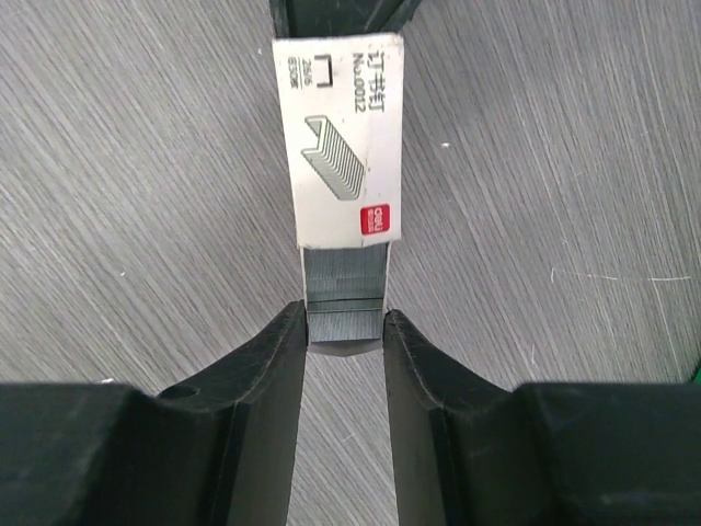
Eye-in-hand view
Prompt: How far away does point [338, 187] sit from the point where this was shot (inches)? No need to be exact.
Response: 4

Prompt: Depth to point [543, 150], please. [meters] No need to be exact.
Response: 0.21

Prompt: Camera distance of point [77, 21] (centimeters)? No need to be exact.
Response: 16

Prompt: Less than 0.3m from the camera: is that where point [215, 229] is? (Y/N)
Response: Y

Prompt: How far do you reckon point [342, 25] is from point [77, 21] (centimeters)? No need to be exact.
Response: 12

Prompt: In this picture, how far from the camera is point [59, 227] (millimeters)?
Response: 176

